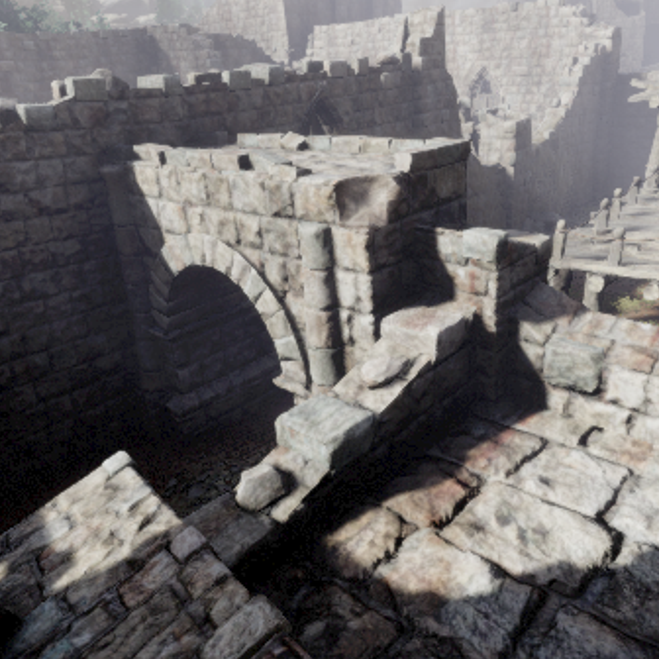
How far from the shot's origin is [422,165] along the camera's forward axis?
23.6 ft

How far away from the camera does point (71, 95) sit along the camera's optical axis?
9.74 meters

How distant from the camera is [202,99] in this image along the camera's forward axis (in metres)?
11.3

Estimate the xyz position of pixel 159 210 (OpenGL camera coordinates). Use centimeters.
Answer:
(-257, 185, -967)

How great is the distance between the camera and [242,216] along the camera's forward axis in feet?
27.2

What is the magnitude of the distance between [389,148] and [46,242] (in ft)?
17.9

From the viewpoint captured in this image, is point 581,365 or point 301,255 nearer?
point 581,365

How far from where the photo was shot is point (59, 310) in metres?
10.3

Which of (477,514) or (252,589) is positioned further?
(477,514)

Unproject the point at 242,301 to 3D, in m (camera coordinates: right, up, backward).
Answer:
(-1.56, 0.56, -11.54)

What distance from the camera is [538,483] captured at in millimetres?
6145

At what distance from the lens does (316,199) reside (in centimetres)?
719

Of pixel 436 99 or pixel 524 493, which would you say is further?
pixel 436 99

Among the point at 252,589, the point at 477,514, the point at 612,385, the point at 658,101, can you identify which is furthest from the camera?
the point at 658,101

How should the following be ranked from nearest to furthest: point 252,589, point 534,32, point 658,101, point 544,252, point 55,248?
point 252,589, point 544,252, point 55,248, point 658,101, point 534,32

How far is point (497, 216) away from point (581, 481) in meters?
16.4

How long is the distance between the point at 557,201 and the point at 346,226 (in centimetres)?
2118

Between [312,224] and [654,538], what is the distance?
464cm

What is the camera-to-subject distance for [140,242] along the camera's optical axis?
10.4 metres

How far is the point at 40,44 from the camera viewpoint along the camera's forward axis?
91.2 ft

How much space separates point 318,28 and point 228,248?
32.0 metres

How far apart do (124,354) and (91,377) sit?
69 cm

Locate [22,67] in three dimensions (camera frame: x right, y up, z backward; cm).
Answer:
(-1326, 1145, -2745)
